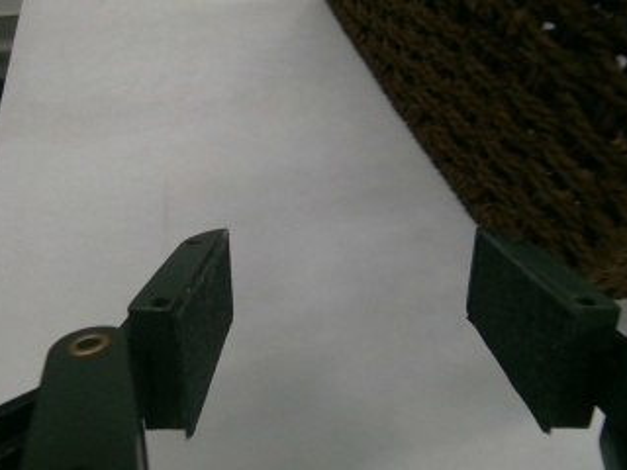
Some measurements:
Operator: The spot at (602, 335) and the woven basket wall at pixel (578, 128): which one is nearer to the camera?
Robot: spot at (602, 335)
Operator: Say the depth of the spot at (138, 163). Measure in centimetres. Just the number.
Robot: 19.0
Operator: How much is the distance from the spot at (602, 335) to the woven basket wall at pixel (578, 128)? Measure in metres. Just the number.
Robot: 0.078
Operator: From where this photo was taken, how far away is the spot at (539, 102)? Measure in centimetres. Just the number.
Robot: 13.4
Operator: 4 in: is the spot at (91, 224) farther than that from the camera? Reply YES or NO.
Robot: YES.
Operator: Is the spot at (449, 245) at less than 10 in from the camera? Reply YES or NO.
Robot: YES.
